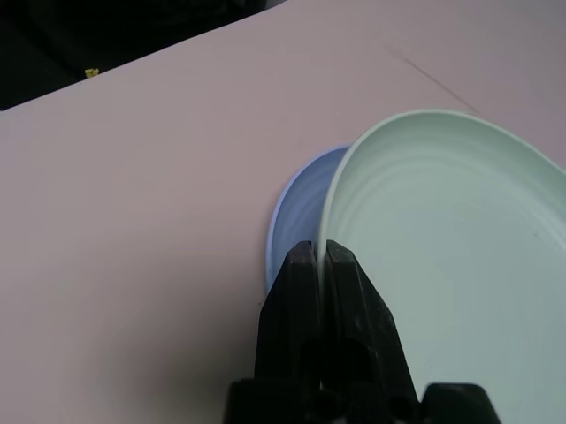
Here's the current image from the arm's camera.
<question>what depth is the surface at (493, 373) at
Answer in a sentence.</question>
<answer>The range from the camera to the surface at (493, 373) is 5.8 inches.</answer>
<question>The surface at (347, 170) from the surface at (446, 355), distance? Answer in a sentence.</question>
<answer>In the real scene, the surface at (347, 170) and the surface at (446, 355) are separated by 3.5 inches, point to point.</answer>
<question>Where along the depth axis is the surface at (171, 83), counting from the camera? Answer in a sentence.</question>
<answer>Seen from the camera, the surface at (171, 83) lies at a depth of 9.6 inches.</answer>
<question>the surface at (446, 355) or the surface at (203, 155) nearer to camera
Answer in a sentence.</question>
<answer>Of the surface at (203, 155) and the surface at (446, 355), the one nearer the lens is the surface at (446, 355).</answer>
